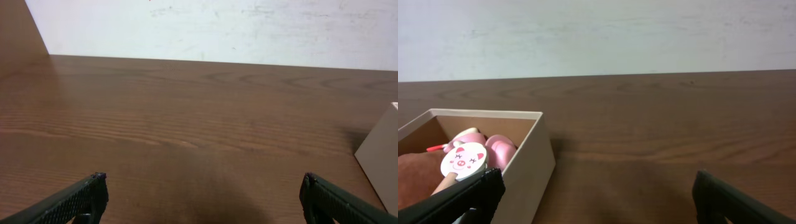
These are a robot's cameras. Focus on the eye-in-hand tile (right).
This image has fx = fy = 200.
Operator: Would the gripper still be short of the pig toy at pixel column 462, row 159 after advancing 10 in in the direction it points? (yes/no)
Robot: no
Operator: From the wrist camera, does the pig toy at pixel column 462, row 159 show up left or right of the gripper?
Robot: left
